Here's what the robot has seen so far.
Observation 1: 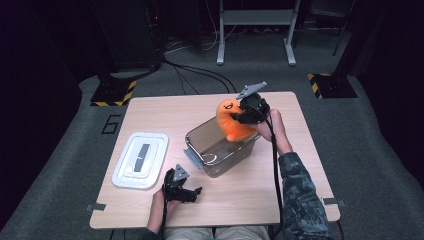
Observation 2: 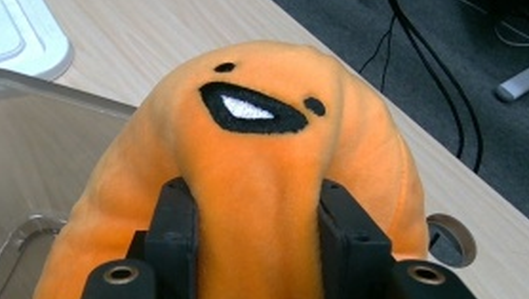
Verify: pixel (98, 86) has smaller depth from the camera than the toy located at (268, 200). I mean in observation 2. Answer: no
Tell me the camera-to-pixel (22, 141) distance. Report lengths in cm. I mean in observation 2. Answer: 23.2 cm
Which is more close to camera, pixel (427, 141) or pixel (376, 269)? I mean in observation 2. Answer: pixel (376, 269)
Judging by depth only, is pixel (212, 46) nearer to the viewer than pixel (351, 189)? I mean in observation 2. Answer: no
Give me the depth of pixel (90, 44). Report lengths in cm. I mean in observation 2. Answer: 40.1 cm
